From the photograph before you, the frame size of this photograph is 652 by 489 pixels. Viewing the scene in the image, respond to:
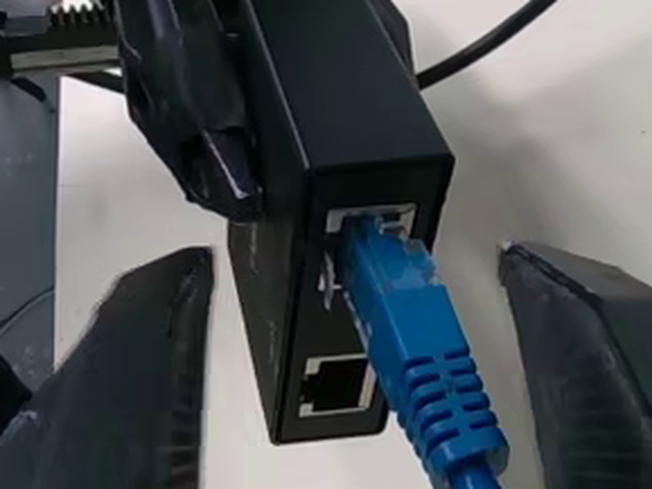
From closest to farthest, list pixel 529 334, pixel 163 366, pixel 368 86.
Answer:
1. pixel 163 366
2. pixel 529 334
3. pixel 368 86

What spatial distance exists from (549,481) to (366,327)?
0.104 ft

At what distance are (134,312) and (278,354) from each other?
59 mm

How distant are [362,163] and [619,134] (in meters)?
0.180

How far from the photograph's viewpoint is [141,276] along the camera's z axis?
0.086 meters

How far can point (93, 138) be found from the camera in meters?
0.378

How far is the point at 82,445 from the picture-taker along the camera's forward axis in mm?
64

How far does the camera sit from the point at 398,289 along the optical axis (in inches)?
4.36

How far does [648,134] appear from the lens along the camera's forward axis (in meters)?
0.269

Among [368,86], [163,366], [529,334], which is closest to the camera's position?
[163,366]

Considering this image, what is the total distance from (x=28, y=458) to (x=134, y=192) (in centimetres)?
27.7

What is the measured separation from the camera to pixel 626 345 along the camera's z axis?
0.074 meters

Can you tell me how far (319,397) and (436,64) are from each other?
21.2 centimetres

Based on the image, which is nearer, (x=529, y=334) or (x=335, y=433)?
(x=529, y=334)

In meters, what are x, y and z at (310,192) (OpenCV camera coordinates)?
(-0.002, -0.007, 0.115)

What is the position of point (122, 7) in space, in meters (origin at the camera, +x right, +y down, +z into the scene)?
(-0.035, -0.040, 0.147)

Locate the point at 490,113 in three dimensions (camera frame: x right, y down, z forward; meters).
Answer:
(0.055, -0.044, 0.298)

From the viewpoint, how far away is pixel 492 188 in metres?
0.276

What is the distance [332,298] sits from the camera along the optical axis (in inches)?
5.06

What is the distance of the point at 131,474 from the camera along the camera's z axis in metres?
0.062
